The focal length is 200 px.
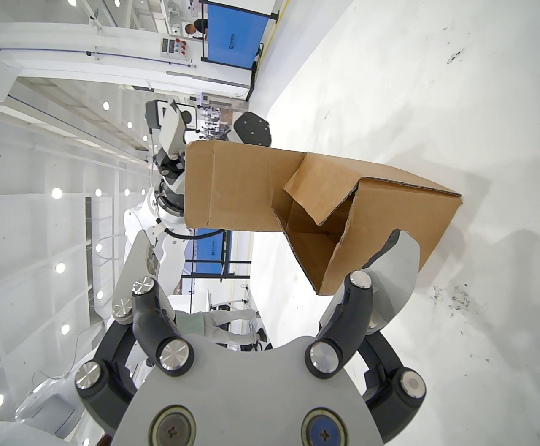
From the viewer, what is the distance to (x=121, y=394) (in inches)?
2.41

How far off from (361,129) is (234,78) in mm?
4609

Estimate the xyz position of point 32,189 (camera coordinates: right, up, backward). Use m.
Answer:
(-3.455, 0.457, -3.069)

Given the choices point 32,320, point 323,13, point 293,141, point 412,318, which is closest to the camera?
point 412,318

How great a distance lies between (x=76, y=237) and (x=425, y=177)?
512.2 cm

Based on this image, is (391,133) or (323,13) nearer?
(391,133)

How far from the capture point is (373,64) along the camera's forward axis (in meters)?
0.199

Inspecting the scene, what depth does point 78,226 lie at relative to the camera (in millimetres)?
3924

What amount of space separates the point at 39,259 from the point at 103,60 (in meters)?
3.295

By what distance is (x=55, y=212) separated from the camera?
11.433ft

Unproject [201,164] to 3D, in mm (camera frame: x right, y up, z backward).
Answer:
(-44, 42, -165)

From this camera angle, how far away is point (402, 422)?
0.054 m

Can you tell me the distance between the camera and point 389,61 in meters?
0.179

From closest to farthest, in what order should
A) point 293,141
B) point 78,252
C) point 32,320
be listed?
point 293,141, point 32,320, point 78,252

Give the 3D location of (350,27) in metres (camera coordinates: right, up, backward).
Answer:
(0.123, 0.239, -0.235)

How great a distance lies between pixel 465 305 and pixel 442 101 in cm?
13.9

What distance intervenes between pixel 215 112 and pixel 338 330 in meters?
5.160

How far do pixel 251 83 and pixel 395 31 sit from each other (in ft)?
14.998

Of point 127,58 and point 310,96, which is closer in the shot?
point 310,96

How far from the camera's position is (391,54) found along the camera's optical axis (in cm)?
17.5

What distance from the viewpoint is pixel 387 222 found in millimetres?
110

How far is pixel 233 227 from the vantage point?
19.5cm
